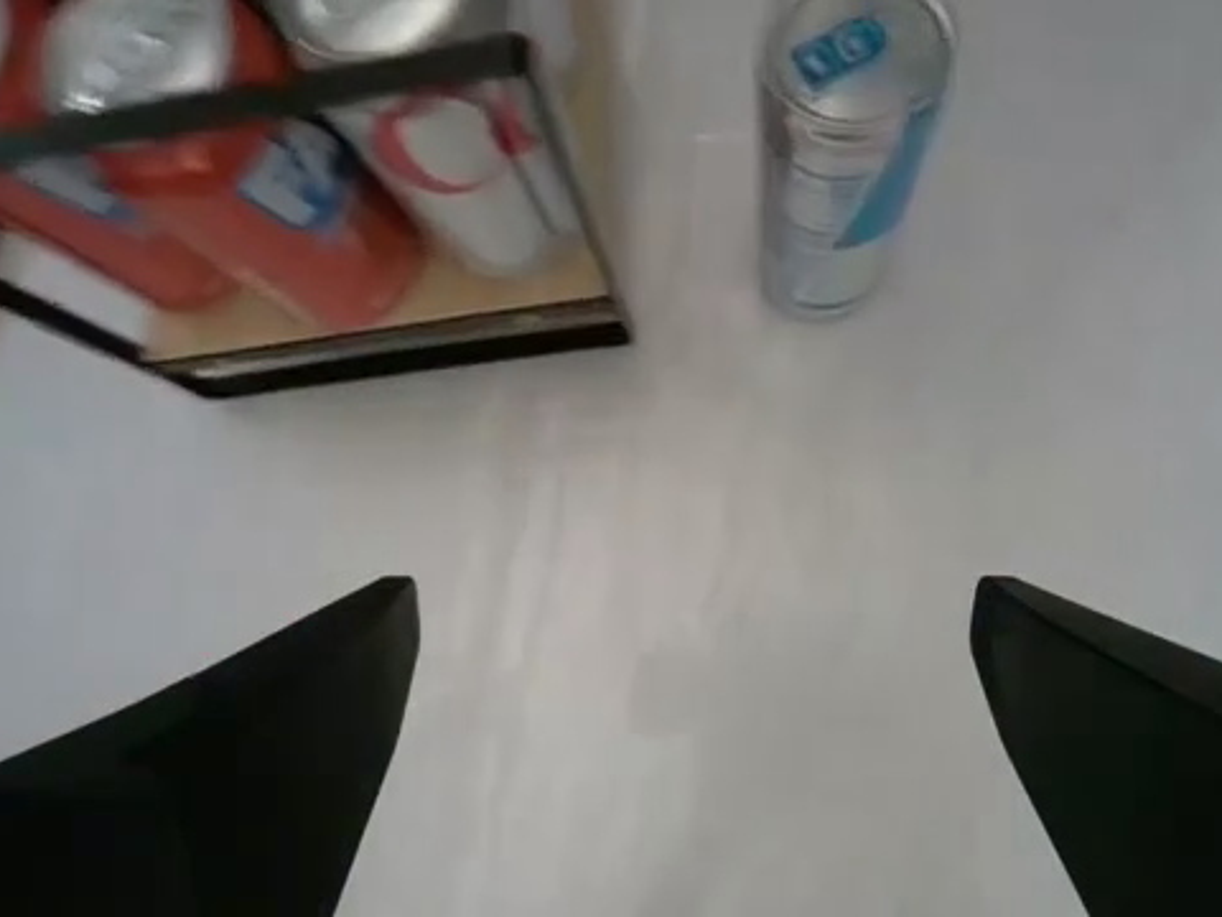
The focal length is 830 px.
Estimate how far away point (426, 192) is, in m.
0.247
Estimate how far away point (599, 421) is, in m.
0.346
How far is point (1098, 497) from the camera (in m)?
0.309
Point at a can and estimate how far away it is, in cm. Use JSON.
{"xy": [854, 52], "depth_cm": 21.4}
